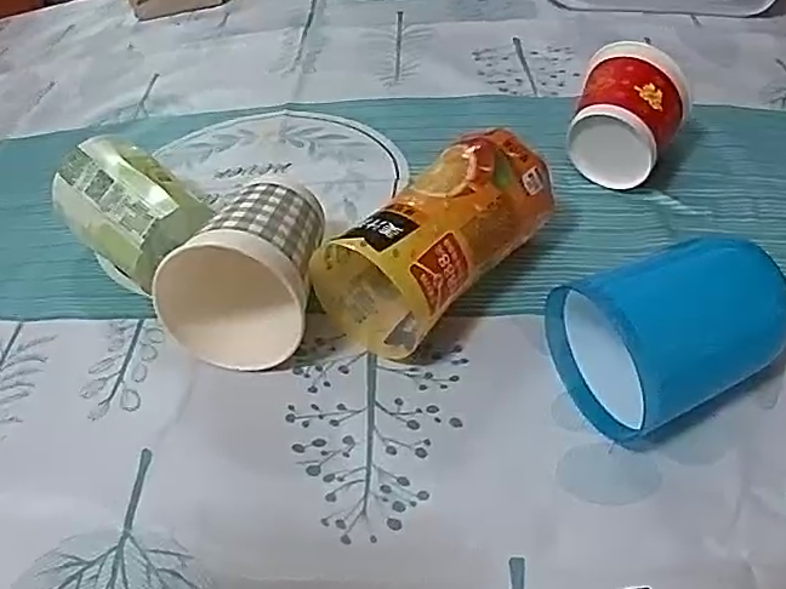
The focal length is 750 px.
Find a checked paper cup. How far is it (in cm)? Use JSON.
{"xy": [243, 274], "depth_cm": 34.3}
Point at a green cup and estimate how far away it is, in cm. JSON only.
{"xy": [121, 207], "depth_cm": 40.0}
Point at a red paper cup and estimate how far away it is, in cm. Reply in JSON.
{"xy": [625, 110], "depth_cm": 37.7}
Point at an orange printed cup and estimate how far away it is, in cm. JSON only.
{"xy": [437, 244], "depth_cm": 33.5}
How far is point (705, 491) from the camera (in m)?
0.283
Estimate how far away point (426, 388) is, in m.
0.351
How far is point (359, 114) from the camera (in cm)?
52.9
